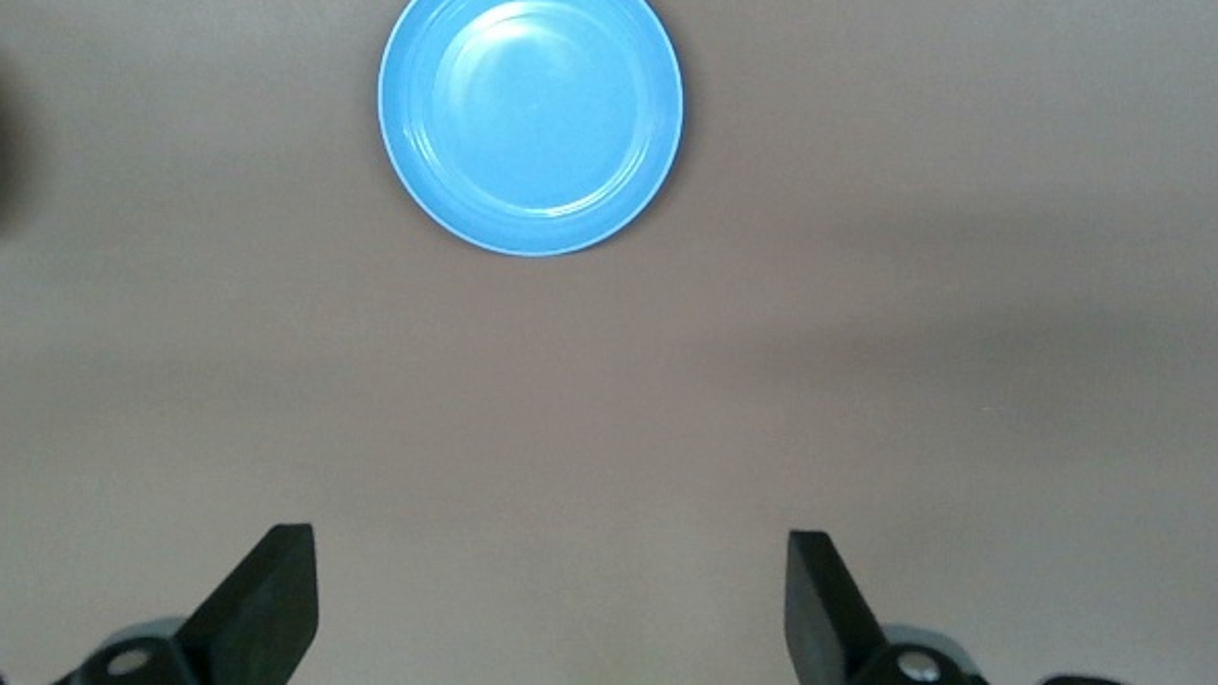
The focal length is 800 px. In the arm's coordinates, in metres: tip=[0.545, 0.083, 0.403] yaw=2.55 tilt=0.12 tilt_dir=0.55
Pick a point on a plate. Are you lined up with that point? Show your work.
Plate: at (530, 73)
Going straight down, the gripper lands at: (617, 215)
Offset right in the image: about -0.058 m
Offset up in the image: about 0.094 m
Image right, in the arm's axes = (cos(yaw), sin(yaw)) = (cos(2.55), sin(2.55)) = (-0.830, 0.558)
Image up, in the arm's axes = (-sin(yaw), cos(yaw)) = (-0.558, -0.830)
Move = offset right * image right + offset up * image up = -0.058 * (-0.830, 0.558) + 0.094 * (-0.558, -0.830) = (-0.004, -0.110) m
New position = tip + move = (0.545, 0.083) + (-0.004, -0.110) = (0.541, -0.027) m
Distance to move = sqrt((-0.004)^2 + (-0.110)^2) = 0.110 m
Lined up (within 0.02 m)? 0.110 >= 0.02, so no
